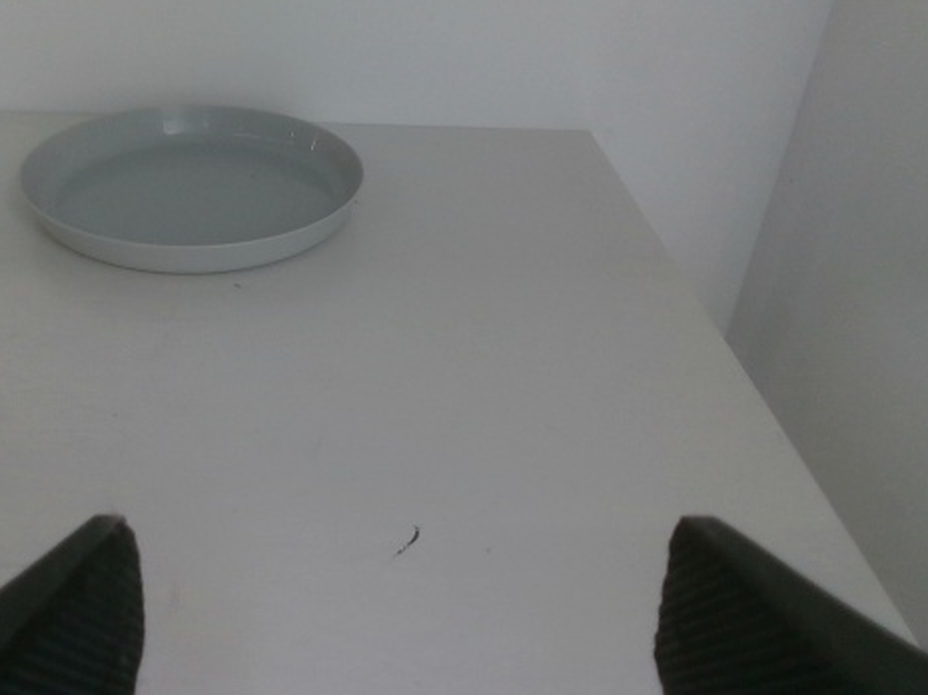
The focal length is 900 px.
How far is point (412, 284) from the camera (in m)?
0.450
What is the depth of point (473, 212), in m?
0.519
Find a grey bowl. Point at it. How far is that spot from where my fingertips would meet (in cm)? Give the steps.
Where the fingertips would meet: pixel (409, 574), depth ≈ 11.9 cm
Grey bowl: pixel (180, 188), depth ≈ 52.3 cm
Ahead = object depth − fingertip depth = 52.3 − 11.9 = 40.4 cm
Right of the fingertips ≈ -11.0 cm
Down from the fingertips ≈ -11.5 cm
Distance = √(ahead² + right² + down²) = √(40.4² + (-11.0)² + (-11.5)²) = 43.4 cm
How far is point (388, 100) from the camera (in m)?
0.614
